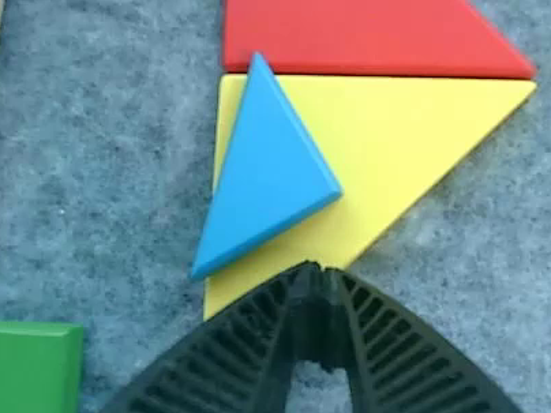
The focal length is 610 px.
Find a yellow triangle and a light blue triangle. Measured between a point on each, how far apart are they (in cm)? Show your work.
Yellow triangle: pixel (389, 135), depth ≈ 12.7 cm
Light blue triangle: pixel (277, 180), depth ≈ 11.9 cm
Offset in the image plane ≈ 2.4 cm
Depth offset = 12.7 − 11.9 = 0.8 cm
Distance = √(offset in the image plane² + depth offset²) = √(2.4² + 0.8²) = 2.5 cm
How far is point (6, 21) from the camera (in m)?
0.145
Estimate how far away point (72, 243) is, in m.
0.137
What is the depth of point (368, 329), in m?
0.103
